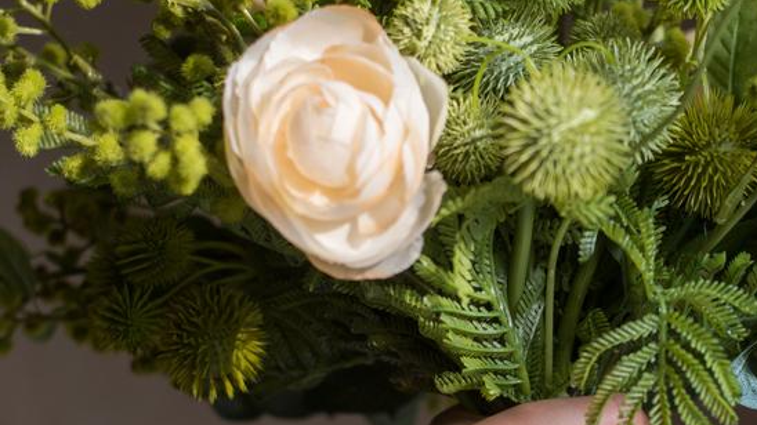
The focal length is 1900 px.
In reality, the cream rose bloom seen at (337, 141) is 8.0 centimeters wide.
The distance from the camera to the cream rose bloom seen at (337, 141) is 55.4 centimeters.
